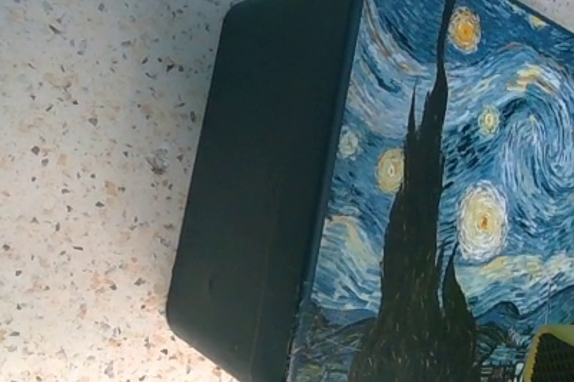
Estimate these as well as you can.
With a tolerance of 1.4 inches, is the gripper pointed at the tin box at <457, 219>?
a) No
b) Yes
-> a
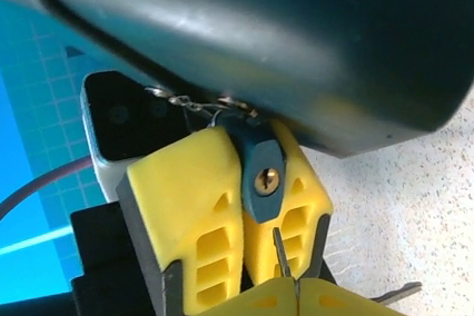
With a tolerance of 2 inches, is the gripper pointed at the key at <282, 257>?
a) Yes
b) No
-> a
